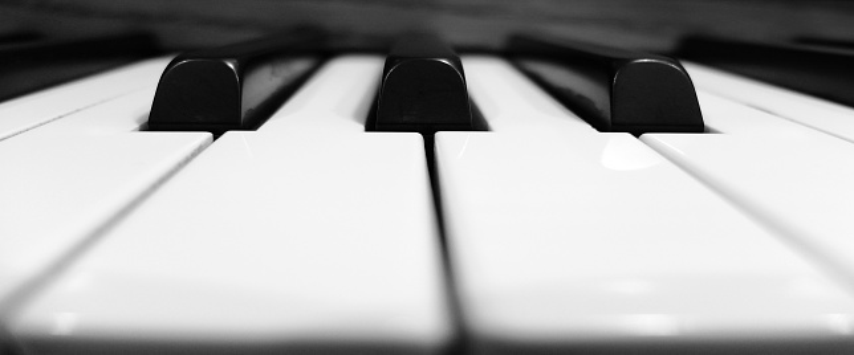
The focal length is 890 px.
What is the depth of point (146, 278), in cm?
7.5
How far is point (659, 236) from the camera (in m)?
0.081
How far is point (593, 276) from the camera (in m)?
0.075
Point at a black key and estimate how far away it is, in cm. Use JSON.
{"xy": [611, 85], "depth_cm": 12.1}
